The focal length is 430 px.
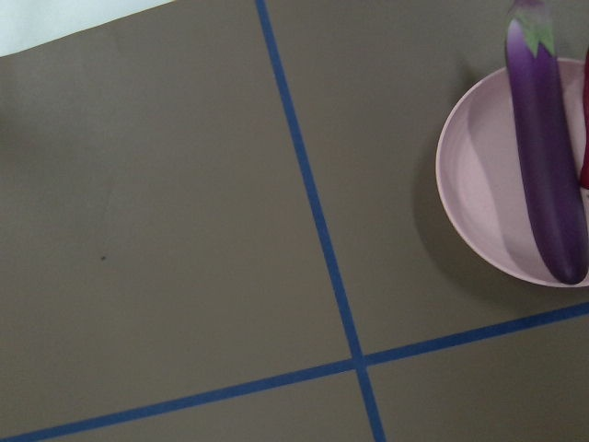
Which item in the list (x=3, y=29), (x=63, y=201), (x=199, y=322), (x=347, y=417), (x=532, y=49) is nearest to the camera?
(x=532, y=49)

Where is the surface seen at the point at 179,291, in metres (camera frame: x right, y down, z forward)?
(-0.112, 0.067, 0.414)

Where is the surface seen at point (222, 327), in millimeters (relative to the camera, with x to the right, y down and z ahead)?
(-69, 99, 406)

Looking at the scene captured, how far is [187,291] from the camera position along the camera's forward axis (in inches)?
16.28

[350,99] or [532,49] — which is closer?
[532,49]

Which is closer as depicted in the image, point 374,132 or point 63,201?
point 374,132

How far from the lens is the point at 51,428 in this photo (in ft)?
1.356

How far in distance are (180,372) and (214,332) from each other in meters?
0.049

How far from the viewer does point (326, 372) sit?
39.1 cm

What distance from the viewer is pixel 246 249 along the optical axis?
412 mm

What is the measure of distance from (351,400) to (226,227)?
19.7 cm

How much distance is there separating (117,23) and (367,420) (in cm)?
47.2

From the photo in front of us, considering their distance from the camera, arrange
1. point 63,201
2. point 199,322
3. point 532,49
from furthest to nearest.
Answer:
point 63,201 > point 199,322 > point 532,49

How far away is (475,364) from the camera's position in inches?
14.85

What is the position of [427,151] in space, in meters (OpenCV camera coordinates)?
(0.125, -0.067, 0.403)

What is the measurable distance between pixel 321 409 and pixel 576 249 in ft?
0.833

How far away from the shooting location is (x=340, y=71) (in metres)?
0.422

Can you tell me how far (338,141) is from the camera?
1.359 feet

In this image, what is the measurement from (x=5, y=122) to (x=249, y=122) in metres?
0.269

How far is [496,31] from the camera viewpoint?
40.9 centimetres

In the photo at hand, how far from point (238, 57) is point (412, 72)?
17.4cm

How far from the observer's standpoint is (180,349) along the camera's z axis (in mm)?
408

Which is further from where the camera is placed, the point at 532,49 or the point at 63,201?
the point at 63,201
